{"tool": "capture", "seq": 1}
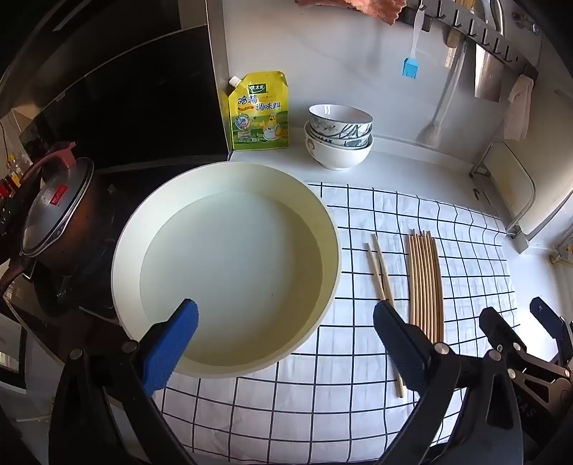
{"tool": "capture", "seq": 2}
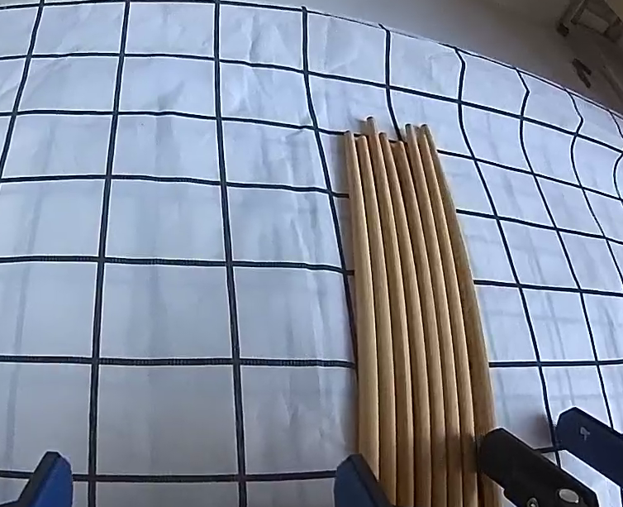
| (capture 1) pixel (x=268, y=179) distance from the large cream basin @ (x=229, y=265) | 14 cm |
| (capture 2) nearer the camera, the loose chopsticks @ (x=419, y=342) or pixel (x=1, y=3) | The loose chopsticks @ (x=419, y=342) |
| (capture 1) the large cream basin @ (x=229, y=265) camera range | 28 cm |
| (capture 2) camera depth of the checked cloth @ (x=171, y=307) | 17 cm |
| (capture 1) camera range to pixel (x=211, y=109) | 34 cm |
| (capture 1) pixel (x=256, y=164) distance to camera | 30 cm |
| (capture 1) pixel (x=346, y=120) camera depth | 37 cm |
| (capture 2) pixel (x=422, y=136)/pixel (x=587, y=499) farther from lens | Pixel (x=422, y=136) |
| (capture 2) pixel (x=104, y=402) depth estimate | 14 cm |
